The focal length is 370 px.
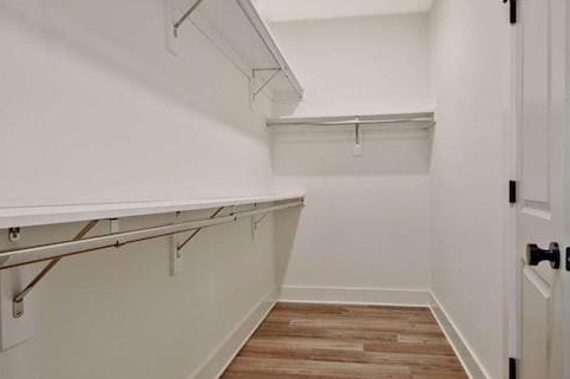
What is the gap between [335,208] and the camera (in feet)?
10.6

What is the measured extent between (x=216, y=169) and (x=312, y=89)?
164cm

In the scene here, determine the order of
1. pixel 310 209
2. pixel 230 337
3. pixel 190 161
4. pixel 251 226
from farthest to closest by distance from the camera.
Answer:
pixel 310 209 → pixel 251 226 → pixel 230 337 → pixel 190 161

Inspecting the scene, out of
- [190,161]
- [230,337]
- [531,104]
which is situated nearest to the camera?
[531,104]

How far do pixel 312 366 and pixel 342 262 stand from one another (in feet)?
4.10

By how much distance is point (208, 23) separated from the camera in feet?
6.03

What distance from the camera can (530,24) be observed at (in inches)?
44.3

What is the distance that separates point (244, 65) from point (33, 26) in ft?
5.54

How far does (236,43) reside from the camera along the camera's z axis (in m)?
2.11

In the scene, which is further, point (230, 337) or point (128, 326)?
point (230, 337)

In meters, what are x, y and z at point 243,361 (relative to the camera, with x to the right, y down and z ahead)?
(-0.24, 1.01, 2.14)

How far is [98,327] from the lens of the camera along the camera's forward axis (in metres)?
1.09

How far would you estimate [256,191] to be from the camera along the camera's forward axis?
2.76m

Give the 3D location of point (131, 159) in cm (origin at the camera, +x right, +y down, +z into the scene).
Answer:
(-51, -10, 123)

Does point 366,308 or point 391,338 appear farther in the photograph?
point 366,308

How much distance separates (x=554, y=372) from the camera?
88cm

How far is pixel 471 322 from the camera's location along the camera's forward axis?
1940 mm

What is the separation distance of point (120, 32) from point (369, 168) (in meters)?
2.36

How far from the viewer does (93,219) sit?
0.72m

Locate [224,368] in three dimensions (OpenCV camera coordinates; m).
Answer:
(-0.34, 1.00, 2.04)

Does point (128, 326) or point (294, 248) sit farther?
point (294, 248)

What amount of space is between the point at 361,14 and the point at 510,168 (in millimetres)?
2291

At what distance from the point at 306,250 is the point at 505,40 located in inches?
89.1
